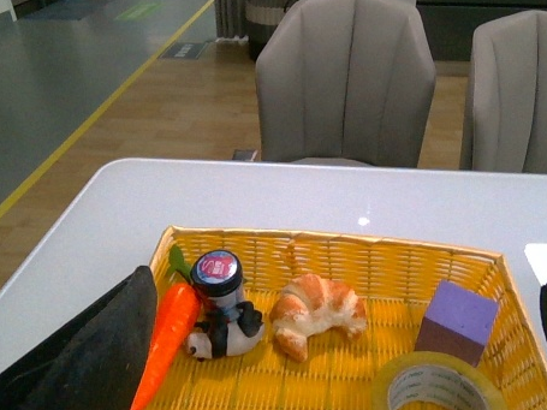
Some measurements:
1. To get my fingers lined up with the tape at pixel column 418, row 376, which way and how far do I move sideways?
96 millimetres to the right
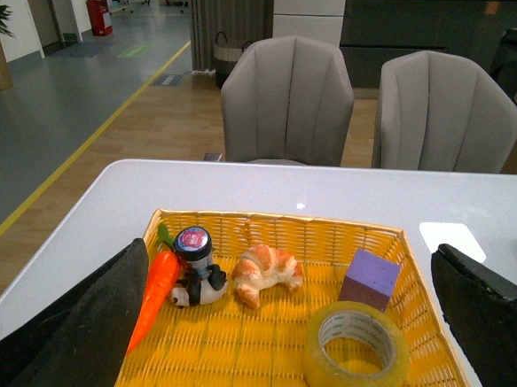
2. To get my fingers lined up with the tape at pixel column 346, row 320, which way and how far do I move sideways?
102 millimetres to the right
